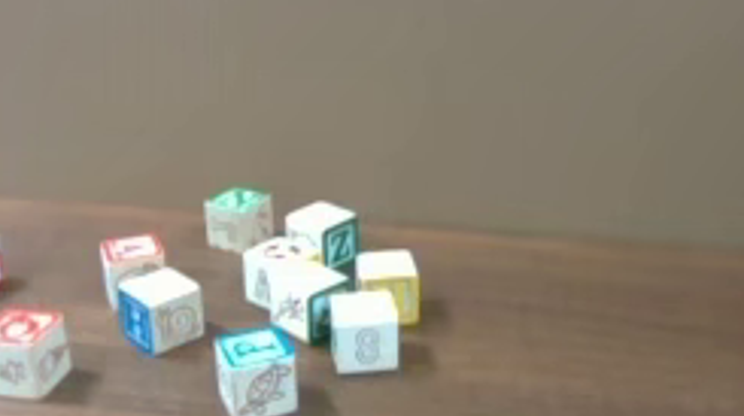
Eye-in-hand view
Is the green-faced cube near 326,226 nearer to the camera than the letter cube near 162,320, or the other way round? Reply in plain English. The closer one is the letter cube.
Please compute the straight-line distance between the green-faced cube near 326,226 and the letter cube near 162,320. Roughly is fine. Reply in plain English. Roughly 4 inches in a straight line.
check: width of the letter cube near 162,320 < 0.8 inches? No.
